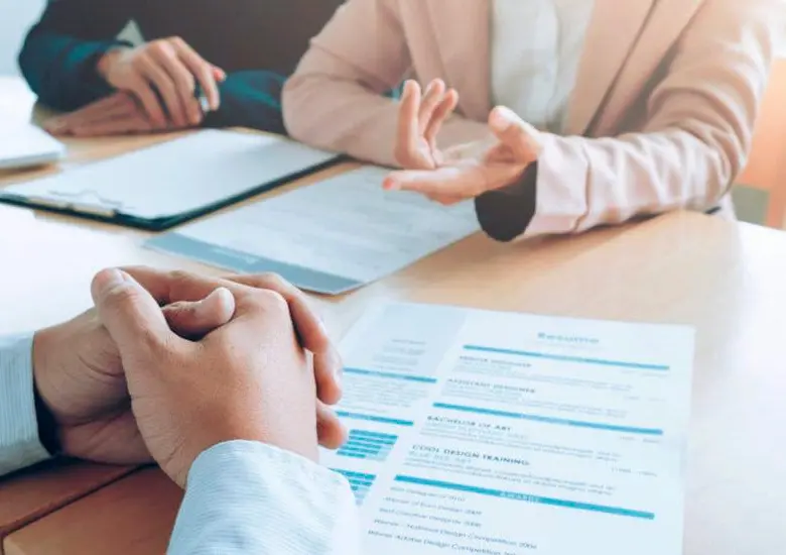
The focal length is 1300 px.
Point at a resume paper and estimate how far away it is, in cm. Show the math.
Pixel: (324, 233)
Endpoints: (149, 245), (476, 221)
Size in pixels = √((476 - 149)² + (245 - 221)²) = 328 px
Actual size ≈ 27.0 cm
Depth = focal length × actual size / size in pixels = 1300 × 27.0 / 328 = 107.0 cm
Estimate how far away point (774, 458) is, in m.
0.774
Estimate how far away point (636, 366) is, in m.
0.856
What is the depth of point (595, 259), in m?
1.020
